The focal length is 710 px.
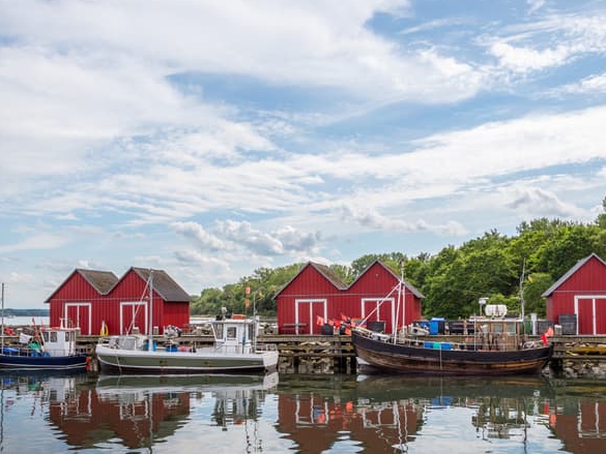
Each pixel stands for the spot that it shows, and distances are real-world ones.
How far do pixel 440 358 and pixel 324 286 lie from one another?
11156 mm

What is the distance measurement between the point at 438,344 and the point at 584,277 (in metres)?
11.0

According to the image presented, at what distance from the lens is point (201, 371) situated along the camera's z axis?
37.9 metres

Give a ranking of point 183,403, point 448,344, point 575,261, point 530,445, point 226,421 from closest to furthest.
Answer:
point 530,445 < point 226,421 < point 183,403 < point 448,344 < point 575,261

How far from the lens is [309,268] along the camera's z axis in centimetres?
4612

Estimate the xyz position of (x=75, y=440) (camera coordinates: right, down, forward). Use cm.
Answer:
(-603, 565, 1885)

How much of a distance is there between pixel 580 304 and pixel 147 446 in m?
30.6

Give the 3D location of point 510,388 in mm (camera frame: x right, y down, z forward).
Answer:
(9000, 7024, 30811)

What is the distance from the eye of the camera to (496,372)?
1421 inches

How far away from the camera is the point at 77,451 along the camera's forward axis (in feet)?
56.8

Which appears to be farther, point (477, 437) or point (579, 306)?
point (579, 306)

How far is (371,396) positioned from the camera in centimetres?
2791

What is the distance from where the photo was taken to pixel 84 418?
22701mm

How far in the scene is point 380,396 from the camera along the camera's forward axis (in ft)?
91.6

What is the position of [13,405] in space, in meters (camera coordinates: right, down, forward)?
(-10.59, 6.58, 26.15)

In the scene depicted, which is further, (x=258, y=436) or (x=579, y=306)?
(x=579, y=306)

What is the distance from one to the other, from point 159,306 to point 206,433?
30036mm

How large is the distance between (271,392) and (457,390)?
25.6 feet

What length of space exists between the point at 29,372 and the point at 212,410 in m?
20.3

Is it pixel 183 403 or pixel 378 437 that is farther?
pixel 183 403

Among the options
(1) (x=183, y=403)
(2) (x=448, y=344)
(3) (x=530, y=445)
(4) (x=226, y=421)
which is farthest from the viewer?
(2) (x=448, y=344)

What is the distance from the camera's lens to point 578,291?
41.2 metres

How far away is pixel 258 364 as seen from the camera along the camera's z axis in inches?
1481
